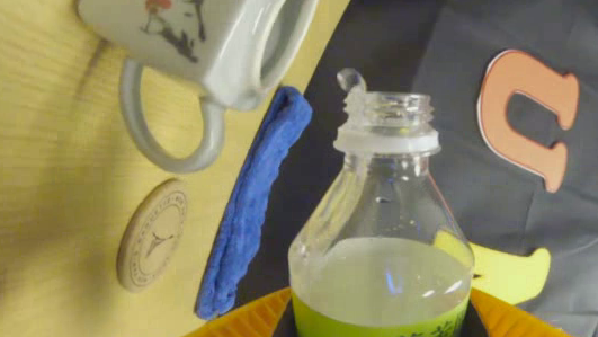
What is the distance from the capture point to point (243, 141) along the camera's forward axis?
392 millimetres

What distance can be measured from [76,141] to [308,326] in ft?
0.40

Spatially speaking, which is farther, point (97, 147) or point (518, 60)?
point (518, 60)

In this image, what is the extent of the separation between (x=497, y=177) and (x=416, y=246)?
27.43 inches

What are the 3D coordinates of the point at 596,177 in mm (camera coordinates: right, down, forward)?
(759, 52, 711)

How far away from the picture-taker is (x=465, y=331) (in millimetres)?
113

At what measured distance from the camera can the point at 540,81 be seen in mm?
696

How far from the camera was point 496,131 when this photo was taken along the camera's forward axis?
68.8 cm

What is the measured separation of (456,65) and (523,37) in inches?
9.07

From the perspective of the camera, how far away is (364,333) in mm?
100

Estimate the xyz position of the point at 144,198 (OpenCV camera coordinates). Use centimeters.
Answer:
(-10.1, 2.4, 22.0)

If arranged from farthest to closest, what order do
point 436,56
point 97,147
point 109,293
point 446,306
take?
point 436,56, point 109,293, point 97,147, point 446,306

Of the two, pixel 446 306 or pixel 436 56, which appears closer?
pixel 446 306

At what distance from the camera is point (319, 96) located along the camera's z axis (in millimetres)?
663

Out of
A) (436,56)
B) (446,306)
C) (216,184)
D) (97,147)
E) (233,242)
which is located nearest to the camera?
(446,306)

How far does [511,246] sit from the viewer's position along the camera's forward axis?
0.68 m

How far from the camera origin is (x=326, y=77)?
66.8 cm

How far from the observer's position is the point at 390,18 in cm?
68.3

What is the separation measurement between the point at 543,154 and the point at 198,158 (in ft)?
2.74

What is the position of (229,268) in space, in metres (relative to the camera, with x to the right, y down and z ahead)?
(-0.089, 0.137, 0.420)

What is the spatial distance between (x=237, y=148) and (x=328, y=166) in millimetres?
300

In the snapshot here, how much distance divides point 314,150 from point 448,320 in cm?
56.4

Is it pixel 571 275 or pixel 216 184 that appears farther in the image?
pixel 571 275
